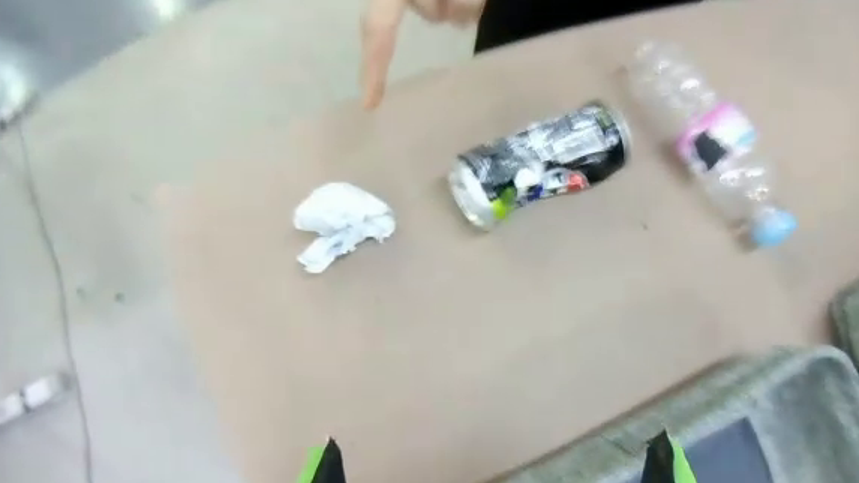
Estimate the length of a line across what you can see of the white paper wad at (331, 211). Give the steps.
Physical size: about 4.7 cm
Endpoints: (319, 186), (352, 250)
Apparent size = sqrt((352 - 319)^2 + (250 - 186)^2) = 72 px
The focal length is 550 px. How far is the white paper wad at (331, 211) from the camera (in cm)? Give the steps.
Depth = focal length * physical size / apparent size = 550 * 4.7 / 72 = 35.9 cm
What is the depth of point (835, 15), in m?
0.436
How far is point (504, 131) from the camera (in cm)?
37.7
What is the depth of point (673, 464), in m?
0.119
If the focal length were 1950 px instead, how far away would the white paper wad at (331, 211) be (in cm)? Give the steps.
Depth = focal length * physical size / apparent size = 1950 * 4.7 / 72 = 127.3 cm
